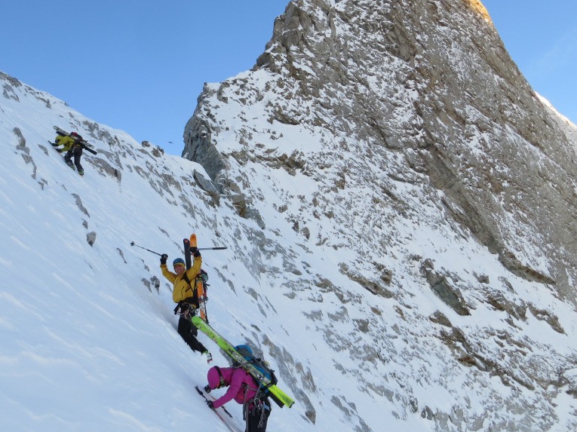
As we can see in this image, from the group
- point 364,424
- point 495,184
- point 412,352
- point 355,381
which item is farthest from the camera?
point 495,184

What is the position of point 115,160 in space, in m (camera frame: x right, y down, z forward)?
(-6.23, -2.00, 17.21)

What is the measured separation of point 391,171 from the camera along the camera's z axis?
105ft

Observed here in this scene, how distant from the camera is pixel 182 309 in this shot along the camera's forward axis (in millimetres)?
8869

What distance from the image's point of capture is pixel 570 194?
139 feet

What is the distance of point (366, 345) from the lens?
19.6 m

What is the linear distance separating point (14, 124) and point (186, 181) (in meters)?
8.96

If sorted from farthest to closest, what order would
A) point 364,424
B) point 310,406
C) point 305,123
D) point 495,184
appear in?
point 495,184
point 305,123
point 364,424
point 310,406

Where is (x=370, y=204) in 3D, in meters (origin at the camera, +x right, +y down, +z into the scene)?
(4.65, -0.66, 28.49)

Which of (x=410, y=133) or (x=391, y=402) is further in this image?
(x=410, y=133)

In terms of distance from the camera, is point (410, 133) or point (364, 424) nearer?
point (364, 424)

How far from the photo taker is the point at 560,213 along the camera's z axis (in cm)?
3953

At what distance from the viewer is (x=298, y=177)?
1069 inches

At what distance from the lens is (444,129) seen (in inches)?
1442

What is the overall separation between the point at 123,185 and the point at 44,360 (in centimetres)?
1229

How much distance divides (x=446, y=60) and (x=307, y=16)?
44.2ft

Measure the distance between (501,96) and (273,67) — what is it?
22.3 m

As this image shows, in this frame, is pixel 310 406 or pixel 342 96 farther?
pixel 342 96

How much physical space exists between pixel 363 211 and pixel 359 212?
37cm

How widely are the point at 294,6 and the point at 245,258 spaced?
76.2 ft

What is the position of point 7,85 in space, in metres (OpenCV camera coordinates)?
(-10.34, -4.79, 17.24)

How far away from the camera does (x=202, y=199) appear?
20.8 m

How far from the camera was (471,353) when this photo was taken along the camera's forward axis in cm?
2377
